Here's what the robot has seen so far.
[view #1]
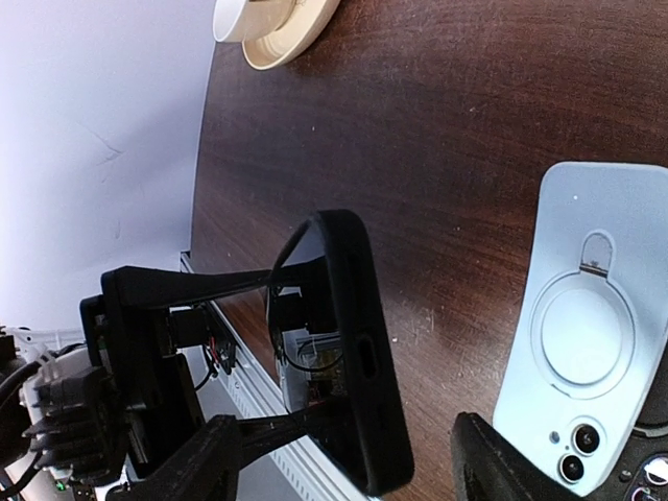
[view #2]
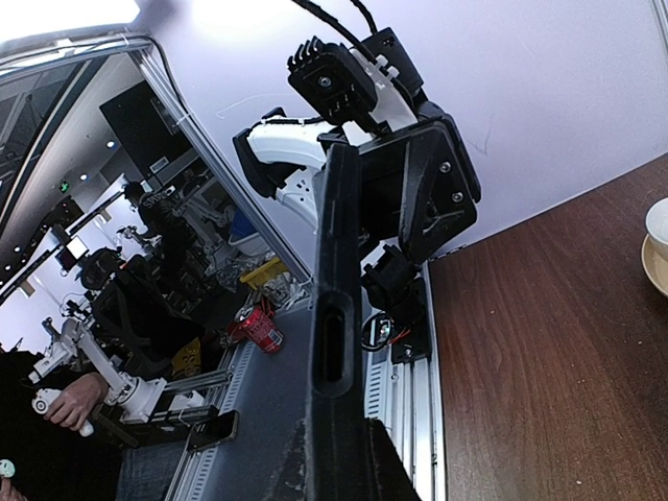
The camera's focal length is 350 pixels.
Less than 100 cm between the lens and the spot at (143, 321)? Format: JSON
{"estimate": false}
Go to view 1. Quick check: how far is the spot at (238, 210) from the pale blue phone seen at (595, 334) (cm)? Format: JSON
{"estimate_cm": 41.2}
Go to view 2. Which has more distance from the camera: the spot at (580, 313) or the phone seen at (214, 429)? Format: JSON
{"estimate": "phone seen at (214, 429)"}
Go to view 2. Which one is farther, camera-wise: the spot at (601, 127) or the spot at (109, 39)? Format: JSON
{"estimate": "spot at (601, 127)"}
